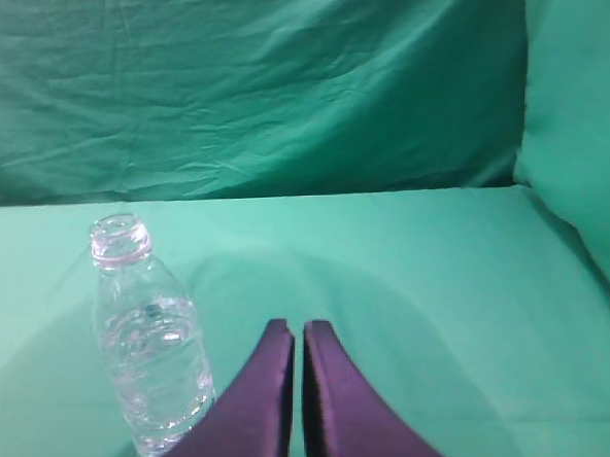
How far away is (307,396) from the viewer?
99mm

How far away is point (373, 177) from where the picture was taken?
689mm

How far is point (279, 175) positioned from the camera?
0.69m

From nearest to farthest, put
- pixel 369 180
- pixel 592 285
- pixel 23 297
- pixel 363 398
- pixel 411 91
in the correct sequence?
pixel 363 398, pixel 592 285, pixel 23 297, pixel 411 91, pixel 369 180

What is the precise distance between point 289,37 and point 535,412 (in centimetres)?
47.7

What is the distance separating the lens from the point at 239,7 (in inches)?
23.83

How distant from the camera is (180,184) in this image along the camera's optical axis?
72.9 centimetres

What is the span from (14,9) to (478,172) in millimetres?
631

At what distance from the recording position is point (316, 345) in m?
0.10

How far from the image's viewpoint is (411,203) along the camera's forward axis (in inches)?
24.37

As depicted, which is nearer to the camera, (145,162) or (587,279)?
(587,279)

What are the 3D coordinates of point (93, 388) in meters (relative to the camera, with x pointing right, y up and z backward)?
(-0.172, -0.130, -0.418)

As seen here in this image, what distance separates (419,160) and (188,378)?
1.506ft

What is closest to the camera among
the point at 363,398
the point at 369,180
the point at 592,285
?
the point at 363,398

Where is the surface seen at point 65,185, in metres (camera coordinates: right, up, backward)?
(-0.355, 0.064, -0.748)

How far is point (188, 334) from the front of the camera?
30.7cm

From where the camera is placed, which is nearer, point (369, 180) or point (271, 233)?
point (271, 233)

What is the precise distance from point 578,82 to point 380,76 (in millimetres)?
223

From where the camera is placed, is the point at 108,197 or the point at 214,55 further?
the point at 108,197

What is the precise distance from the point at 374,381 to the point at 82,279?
340mm

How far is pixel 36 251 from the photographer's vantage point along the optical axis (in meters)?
0.61

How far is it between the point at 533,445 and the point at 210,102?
52.7 cm

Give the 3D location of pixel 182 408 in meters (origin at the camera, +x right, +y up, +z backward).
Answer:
(-0.075, -0.111, -0.318)
